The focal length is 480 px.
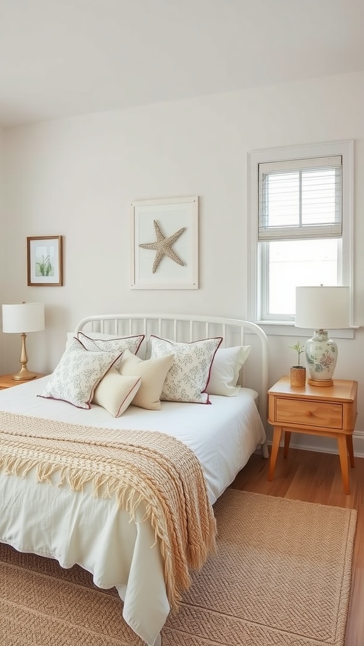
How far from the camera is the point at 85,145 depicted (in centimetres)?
405

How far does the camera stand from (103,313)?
4062 mm

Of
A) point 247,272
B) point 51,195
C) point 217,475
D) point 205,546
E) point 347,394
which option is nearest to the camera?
point 205,546

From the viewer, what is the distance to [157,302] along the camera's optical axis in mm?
3865

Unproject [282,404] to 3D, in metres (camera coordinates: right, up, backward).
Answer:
(0.62, -0.50, -2.93)

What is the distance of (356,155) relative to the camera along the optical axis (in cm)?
319

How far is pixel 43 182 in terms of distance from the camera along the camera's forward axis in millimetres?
4262

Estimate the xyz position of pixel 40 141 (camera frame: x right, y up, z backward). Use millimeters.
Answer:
(-1269, 1625, -4250)

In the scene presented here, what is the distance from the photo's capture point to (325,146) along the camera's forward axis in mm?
3264

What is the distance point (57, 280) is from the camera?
424 centimetres

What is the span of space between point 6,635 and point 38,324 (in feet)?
8.74

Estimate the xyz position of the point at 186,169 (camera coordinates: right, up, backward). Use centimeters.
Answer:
(4, 119, -368)

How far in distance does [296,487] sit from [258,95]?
2710 millimetres

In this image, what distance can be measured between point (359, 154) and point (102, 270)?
85.6 inches

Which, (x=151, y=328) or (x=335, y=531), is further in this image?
(x=151, y=328)

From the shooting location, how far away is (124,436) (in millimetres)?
2199

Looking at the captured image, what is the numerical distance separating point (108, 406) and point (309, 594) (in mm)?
1353

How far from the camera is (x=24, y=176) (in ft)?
14.3

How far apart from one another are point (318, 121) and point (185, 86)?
0.98 m

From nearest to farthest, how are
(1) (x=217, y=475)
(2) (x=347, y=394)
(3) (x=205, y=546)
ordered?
(3) (x=205, y=546)
(1) (x=217, y=475)
(2) (x=347, y=394)

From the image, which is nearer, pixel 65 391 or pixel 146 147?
pixel 65 391

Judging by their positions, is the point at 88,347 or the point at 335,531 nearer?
the point at 335,531

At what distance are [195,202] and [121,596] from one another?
274cm
